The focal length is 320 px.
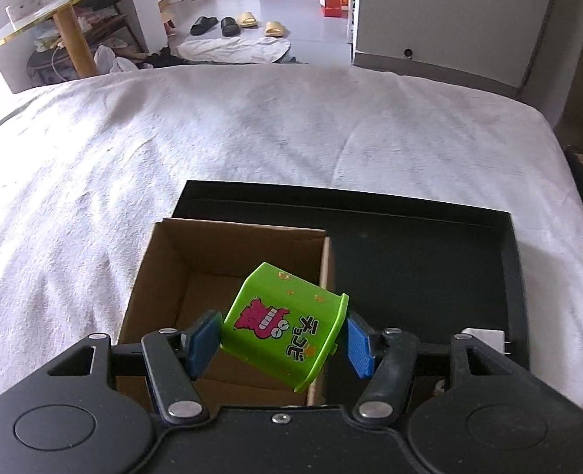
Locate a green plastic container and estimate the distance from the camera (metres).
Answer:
(285,326), 0.121 metres

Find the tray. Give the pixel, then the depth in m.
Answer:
[424,265], 0.331 m

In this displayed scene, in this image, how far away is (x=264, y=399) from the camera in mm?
257

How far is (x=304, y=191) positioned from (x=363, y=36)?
4.185 feet

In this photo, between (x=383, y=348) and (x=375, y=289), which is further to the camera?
(x=375, y=289)

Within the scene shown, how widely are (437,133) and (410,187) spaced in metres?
0.136

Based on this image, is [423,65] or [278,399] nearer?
[278,399]

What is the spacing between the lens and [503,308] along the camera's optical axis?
299 millimetres

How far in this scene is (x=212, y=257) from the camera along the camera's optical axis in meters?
0.289

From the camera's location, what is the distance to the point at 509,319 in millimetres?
291

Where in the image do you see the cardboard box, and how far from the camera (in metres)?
(194, 274), 0.315 metres

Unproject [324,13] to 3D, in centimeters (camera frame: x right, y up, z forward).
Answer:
(22.2, 143.7, 172.0)

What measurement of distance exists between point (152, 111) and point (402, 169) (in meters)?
0.444

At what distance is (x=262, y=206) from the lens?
14.83 inches

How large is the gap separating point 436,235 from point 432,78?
132.2cm

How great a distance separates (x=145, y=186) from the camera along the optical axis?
420 millimetres

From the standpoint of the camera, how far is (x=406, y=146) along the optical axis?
44.1cm

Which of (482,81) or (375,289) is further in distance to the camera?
(482,81)

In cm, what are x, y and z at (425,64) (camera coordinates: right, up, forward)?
(63.1, 80.0, 126.4)

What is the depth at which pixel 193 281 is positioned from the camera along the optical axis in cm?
31.1

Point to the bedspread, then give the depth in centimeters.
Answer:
[229, 135], 46.7 centimeters
